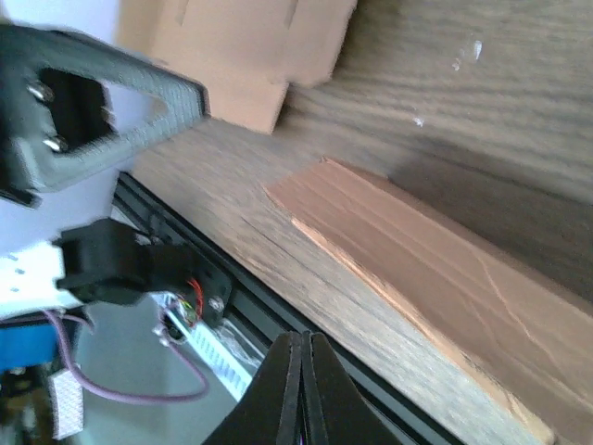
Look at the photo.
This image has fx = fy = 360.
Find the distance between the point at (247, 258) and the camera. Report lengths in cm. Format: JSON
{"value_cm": 41.4}

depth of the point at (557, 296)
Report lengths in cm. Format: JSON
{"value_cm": 15.4}

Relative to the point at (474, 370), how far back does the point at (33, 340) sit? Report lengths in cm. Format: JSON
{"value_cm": 65.2}

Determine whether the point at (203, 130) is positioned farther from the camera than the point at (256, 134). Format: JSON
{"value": true}

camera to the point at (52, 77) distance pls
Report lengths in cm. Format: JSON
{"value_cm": 14.9}

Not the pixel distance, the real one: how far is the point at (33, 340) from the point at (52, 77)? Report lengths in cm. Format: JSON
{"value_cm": 85.5}

